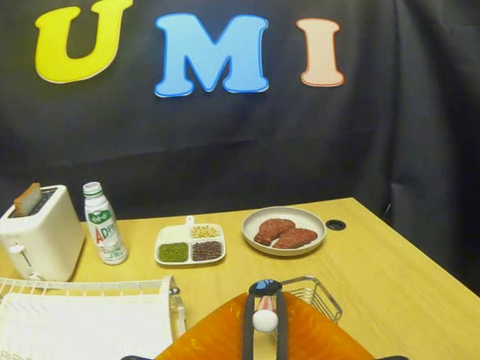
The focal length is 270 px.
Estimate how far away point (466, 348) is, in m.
0.258
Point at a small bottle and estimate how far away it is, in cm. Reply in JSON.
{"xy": [105, 233], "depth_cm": 45.6}
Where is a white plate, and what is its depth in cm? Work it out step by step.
Location: (305, 220)
Endpoints: (242, 231), (325, 231)
Size in the image = 325 - 242 = 83 px
Physical size ~ 19.3 cm
Depth = focal length * physical size / size in the image = 270 * 19.3 / 83 = 62.8 cm
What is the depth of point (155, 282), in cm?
36.6
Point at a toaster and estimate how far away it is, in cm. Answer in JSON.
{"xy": [38, 230], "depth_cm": 33.8}
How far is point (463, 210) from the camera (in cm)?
76.7
